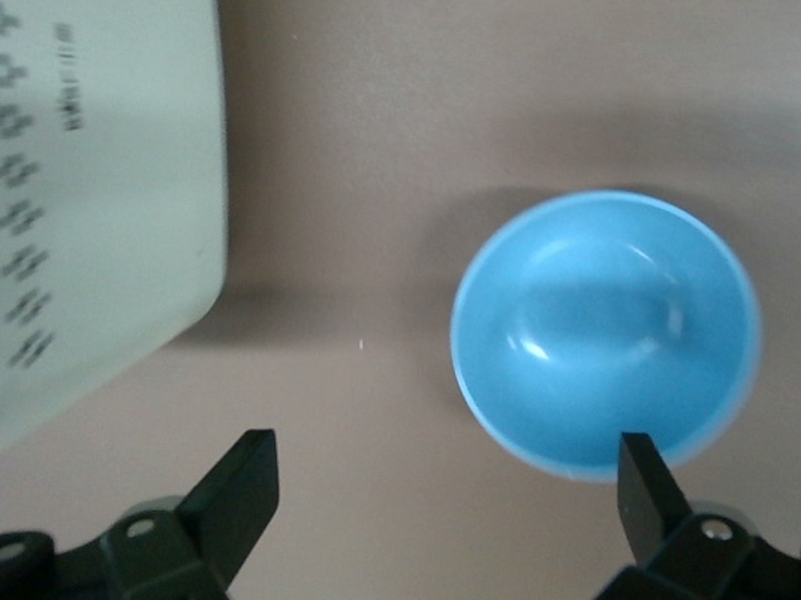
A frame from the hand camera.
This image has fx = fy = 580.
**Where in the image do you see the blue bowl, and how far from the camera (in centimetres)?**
(605,331), 30 centimeters

